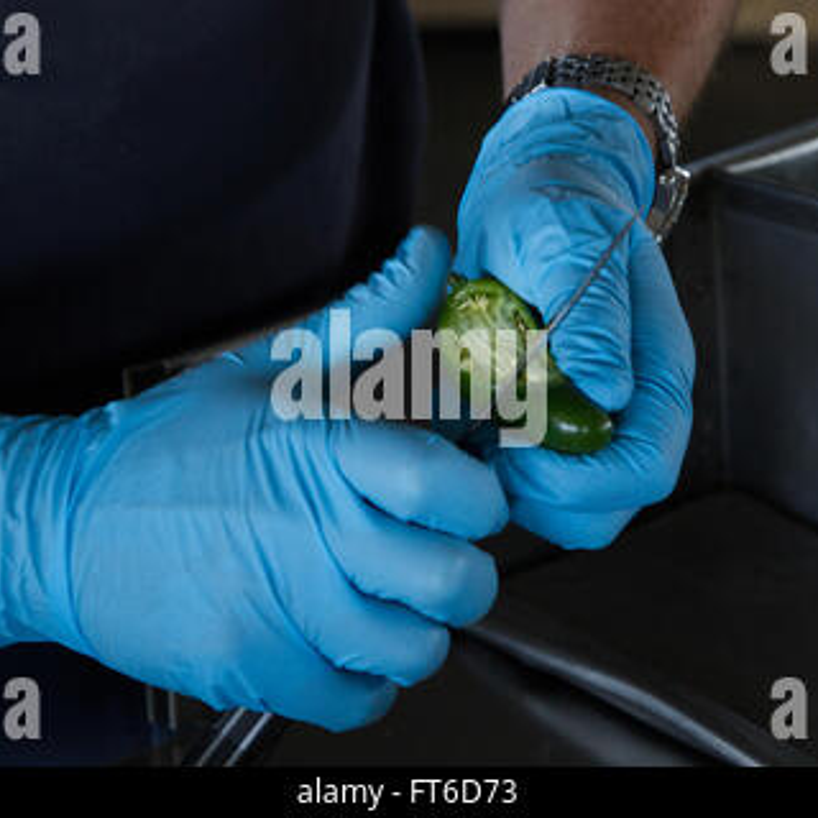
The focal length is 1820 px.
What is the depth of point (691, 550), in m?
0.717
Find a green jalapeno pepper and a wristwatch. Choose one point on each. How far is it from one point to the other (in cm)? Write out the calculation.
Green jalapeno pepper: at (509, 364), depth ≈ 56.7 cm
Wristwatch: at (640, 100), depth ≈ 68.6 cm
Difference across the image ≈ 11.6 cm
Depth difference = 68.6 - 56.7 = 11.9 cm
Straight-line distance = √(difference across the image² + depth difference²) = √(11.6² + 11.9²) = 16.6 cm
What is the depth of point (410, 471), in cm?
53.5
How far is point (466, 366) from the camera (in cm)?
57.3
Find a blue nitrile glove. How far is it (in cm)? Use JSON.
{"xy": [218, 532], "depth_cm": 54.8}
